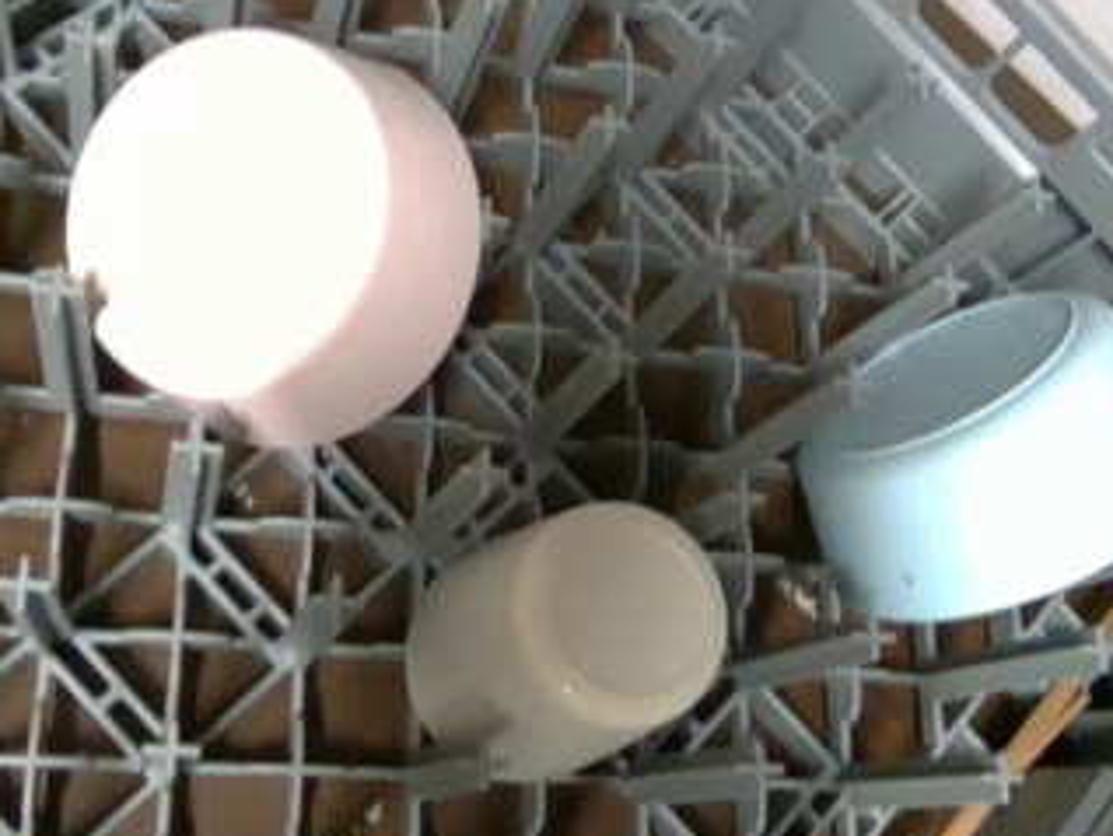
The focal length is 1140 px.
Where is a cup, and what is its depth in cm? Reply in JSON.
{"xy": [274, 197], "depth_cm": 28.9}
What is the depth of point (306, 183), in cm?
28.7
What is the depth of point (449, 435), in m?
0.383
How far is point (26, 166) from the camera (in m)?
0.376
